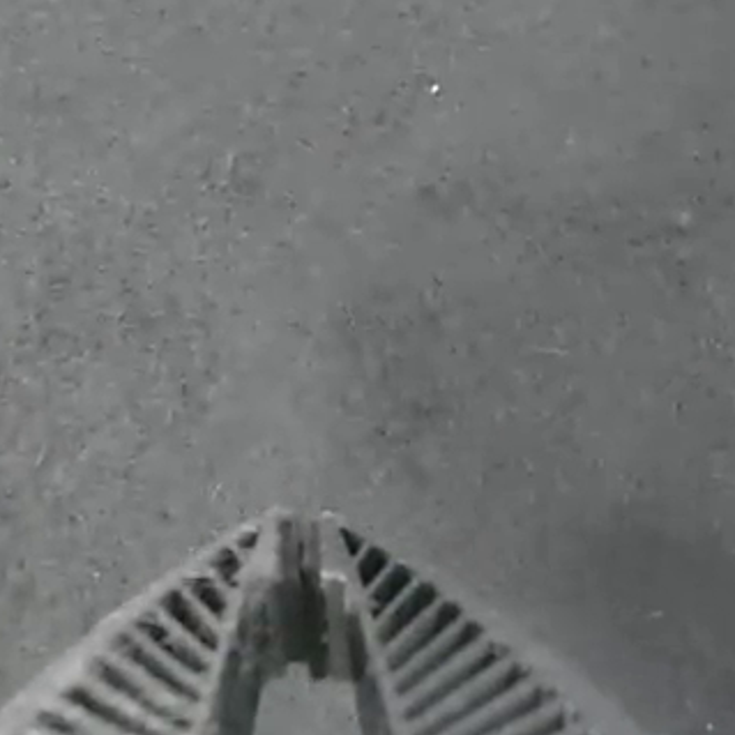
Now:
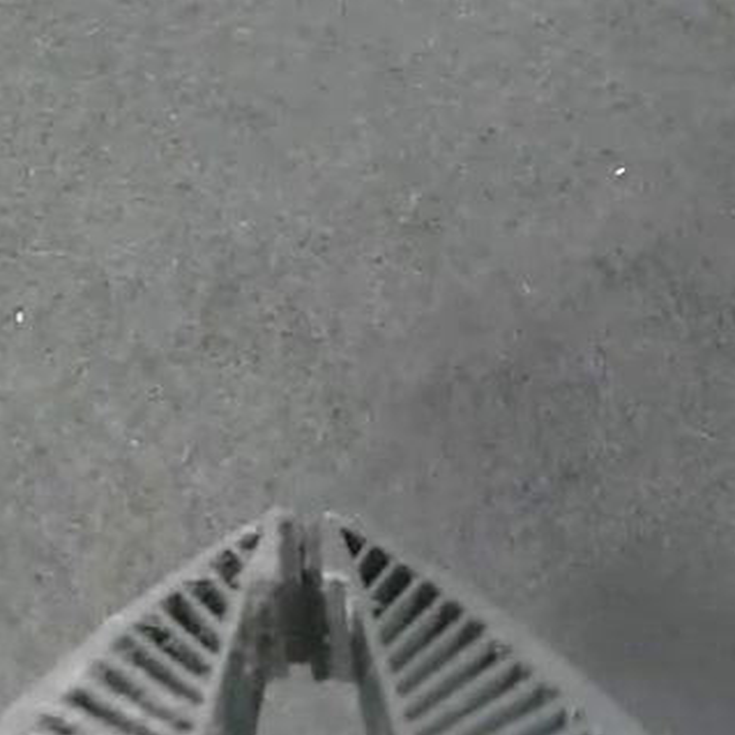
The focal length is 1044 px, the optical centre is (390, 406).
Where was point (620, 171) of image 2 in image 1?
[438, 94]
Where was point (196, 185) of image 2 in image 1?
[16, 181]
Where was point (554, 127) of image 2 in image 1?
[365, 60]
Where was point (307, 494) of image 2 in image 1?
[169, 475]
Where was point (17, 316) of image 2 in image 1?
out of view
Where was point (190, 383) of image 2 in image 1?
[37, 383]
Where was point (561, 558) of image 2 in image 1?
[428, 498]
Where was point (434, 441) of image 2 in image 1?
[287, 401]
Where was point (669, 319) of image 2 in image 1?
[505, 238]
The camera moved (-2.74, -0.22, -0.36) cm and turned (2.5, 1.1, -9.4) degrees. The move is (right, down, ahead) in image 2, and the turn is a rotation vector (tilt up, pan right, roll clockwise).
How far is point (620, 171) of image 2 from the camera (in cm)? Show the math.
Same point in image 1: (438, 94)
Lens distortion: small
With the camera's turn undone = (438, 94) rotated by (-2.5, -1.1, 9.4) degrees = (464, 153)
Shift in x = 464 - 620 = -156 px
Pixels from centre = 464 - 390 = 74 px
Depth = (focal length · move right - pixels from centre · move ahead) / shift = (1044 · (-2.74) - 74 · (-0.36)) / (-156) = (-2860.56 - (-26.64)) / (-156) = -2833.92 / (-156) = 18.2 cm
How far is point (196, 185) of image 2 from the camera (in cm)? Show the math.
Same point in image 1: (16, 181)
Lens distortion: small
With the camera's turn undone = (16, 181) rotated by (-2.5, -1.1, 9.4) degrees = (35, 167)
Shift in x = 35 - 196 = -161 px
Pixels from centre = 35 - 390 = -355 px
Depth = (focal length · move right - pixels from centre · move ahead) / shift = (1044 · (-2.74) - (-355) · (-0.36)) / (-161) = (-2860.56 - 127.8) / (-161) = -2988.36 / (-161) = 18.6 cm
